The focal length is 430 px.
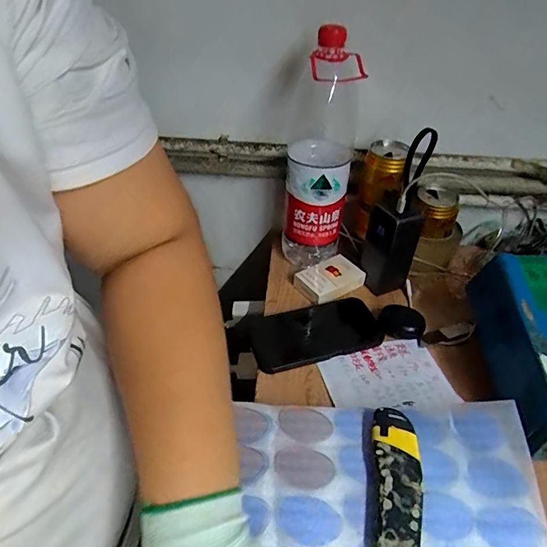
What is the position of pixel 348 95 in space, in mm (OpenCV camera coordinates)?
(94, -224, 544)

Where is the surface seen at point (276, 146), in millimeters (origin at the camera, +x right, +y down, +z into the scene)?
(5, -186, 632)

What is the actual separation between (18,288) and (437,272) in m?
0.570

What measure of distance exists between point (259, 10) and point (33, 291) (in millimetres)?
493

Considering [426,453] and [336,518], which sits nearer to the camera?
[336,518]

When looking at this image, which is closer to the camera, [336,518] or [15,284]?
[15,284]

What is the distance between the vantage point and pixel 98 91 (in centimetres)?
24.4

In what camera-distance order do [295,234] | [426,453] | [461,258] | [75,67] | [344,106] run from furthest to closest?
1. [461,258]
2. [295,234]
3. [344,106]
4. [426,453]
5. [75,67]

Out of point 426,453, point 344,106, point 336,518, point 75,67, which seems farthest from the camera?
point 344,106

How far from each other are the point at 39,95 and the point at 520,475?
1.455 feet

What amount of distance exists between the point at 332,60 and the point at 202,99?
0.244 m

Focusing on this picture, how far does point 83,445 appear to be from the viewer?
0.937 ft

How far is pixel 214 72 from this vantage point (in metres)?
0.637

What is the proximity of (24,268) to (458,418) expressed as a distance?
1.193 ft

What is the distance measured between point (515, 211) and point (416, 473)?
50.4 cm

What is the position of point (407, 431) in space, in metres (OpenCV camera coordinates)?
(0.119, 0.141, 0.386)

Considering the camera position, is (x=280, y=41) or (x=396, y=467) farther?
(x=280, y=41)

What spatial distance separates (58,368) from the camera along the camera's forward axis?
0.850 feet

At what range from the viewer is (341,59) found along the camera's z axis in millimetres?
491

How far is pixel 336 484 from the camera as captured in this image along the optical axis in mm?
366

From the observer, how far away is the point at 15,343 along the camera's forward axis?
0.243m

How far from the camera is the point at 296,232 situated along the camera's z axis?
0.631 metres

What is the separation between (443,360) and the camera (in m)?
0.557
